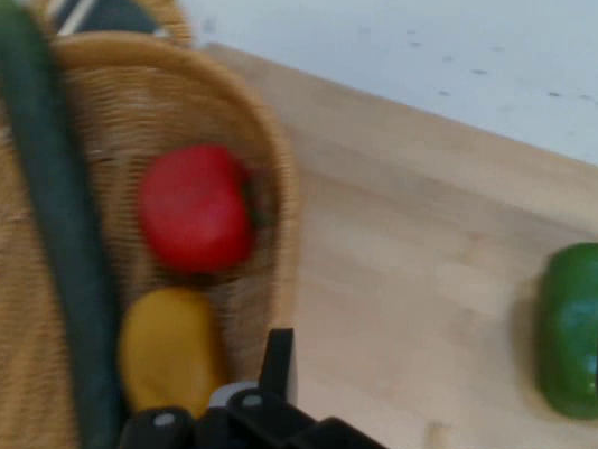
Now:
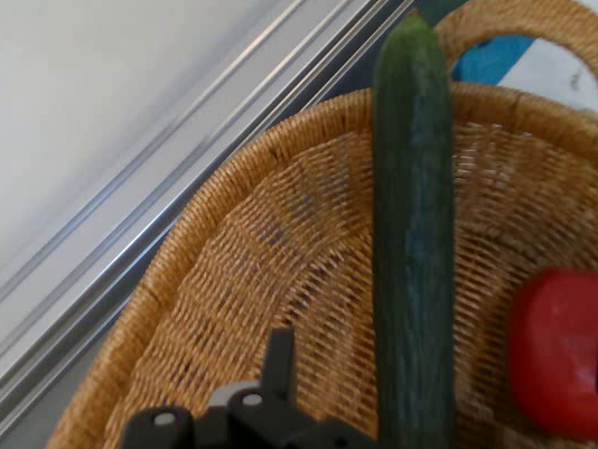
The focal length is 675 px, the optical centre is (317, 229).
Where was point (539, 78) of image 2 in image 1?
hidden
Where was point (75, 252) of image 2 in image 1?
out of view
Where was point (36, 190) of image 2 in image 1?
out of view
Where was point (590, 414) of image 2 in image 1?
[190, 251]
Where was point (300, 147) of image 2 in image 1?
out of view
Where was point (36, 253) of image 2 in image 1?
out of view
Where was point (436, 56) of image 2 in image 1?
[20, 18]
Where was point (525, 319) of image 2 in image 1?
[138, 200]
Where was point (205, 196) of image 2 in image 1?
out of view
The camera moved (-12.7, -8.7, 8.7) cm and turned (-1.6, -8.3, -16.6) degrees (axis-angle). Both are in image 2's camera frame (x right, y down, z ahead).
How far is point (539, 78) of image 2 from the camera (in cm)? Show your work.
In image 1: hidden, so can't triangulate
Depth ≈ 45.0 cm
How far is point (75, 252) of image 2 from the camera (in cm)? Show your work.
In image 1: out of view, so can't triangulate
Depth ≈ 45.0 cm
